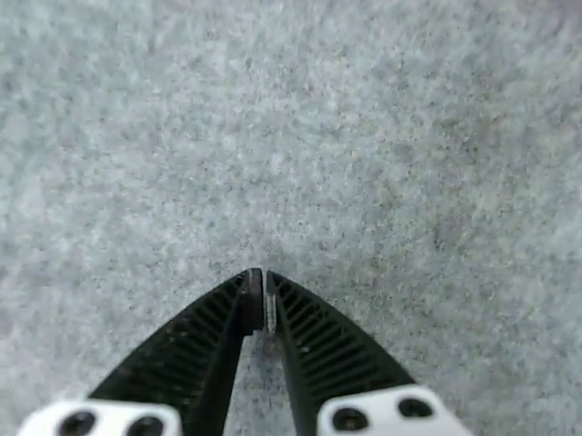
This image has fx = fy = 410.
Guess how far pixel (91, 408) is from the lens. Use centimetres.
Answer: Pixel (91, 408) sits about 7.4 cm away.
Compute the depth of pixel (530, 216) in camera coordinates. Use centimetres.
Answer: Its depth is about 14.1 cm.
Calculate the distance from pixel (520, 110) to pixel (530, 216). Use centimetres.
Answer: About 3.7 cm, straight-line.
